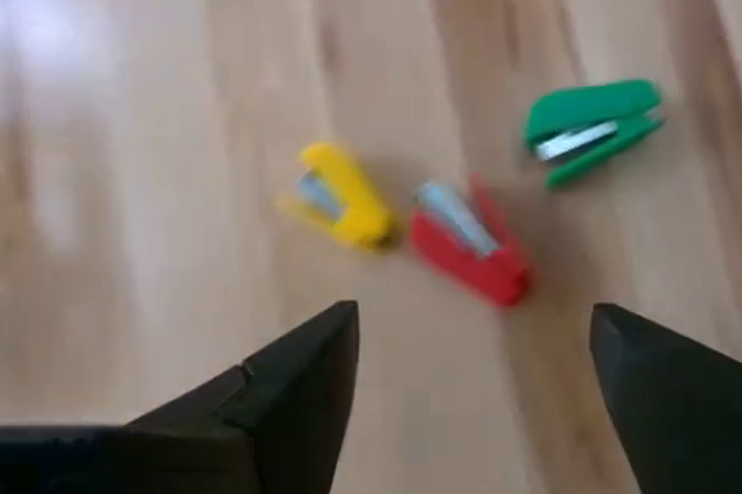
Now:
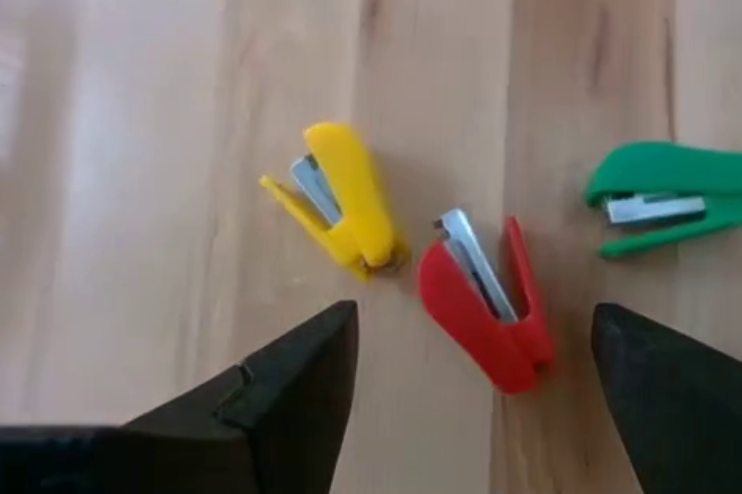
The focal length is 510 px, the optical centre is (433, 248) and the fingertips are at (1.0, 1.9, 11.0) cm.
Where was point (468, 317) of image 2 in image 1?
[458, 260]
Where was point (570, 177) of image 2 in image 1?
[512, 132]
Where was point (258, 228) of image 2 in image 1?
[282, 238]
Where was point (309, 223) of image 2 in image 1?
[320, 223]
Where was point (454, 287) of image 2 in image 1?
[440, 241]
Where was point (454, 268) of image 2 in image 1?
[436, 227]
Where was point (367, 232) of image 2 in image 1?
[365, 217]
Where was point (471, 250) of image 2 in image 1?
[447, 209]
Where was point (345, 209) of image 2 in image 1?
[344, 204]
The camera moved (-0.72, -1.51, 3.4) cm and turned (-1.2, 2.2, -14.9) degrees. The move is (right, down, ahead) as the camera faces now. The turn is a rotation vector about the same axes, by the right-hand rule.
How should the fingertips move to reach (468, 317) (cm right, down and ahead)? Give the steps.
Same point in image 1: (458, 260)
Lens distortion: small
Corrected for the turn = (458, 260) rotated by (1.2, -2.2, 14.9) degrees = (436, 253)
Shift in y = 253 - 317 = -64 px
Pixels from centre = 253 - 248 = 5 px
Depth = (focal length · move down - pixels from centre · move ahead) / shift = (510 · (-1.51) - 5 · 3.4) / (-64) = (-770.1 - 17) / (-64) = -787.1 / (-64) = 12.3 cm
Right of the camera = (x - centre x) · depth / focal length = (468 - 433) · 12.3 / 510 = 0.8 cm
Down from the camera = (y - centre y) · depth / focal length = (317 - 248) · 12.3 / 510 = 1.7 cm
Offset = (right, down, depth) - fingertips = (0.8, 1.7, 12.3) - (1.0, 1.9, 11.0) = (-0.2, -0.2, 1.3) cm
Between the fingers? maybe
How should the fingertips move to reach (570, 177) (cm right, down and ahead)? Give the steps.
Same point in image 1: (512, 132)
Lens distortion: small
Corrected for the turn = (512, 132) rotated by (1.2, -2.2, 14.9) degrees = (521, 143)
Shift in x = 521 - 570 = -49 px
Pixels from centre = 521 - 433 = 88 px
Depth = (focal length · move right - pixels from centre · move ahead) / shift = (510 · (-0.72) - 88 · 3.4) / (-49) = (-367.2 - 299.2) / (-49) = -666.4 / (-49) = 13.6 cm
Right of the camera = (x - centre x) · depth / focal length = (570 - 433) · 13.6 / 510 = 3.7 cm
Down from the camera = (y - centre y) · depth / focal length = (177 - 248) · 13.6 / 510 = -1.9 cm
Offset = (right, down, depth) - fingertips = (3.7, -1.9, 13.6) - (1.0, 1.9, 11.0) = (2.7, -3.8, 2.6) cm
Between the fingers? no
